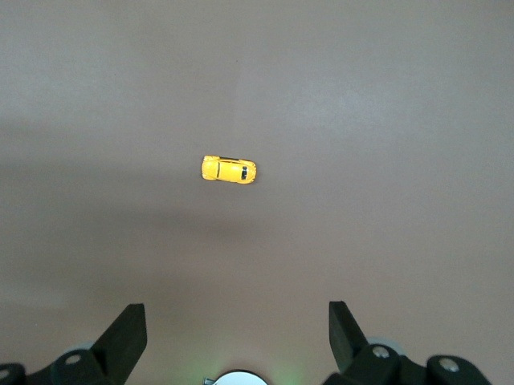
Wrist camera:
<question>How much length does the car seen at column 229, row 170 have?</question>
<answer>about 10.6 cm</answer>
<question>At what distance from the camera does the car seen at column 229, row 170 appear?</question>
<answer>about 57.8 cm</answer>
<question>I'm curious how wide the car seen at column 229, row 170 is.</question>
<answer>about 4.2 cm</answer>
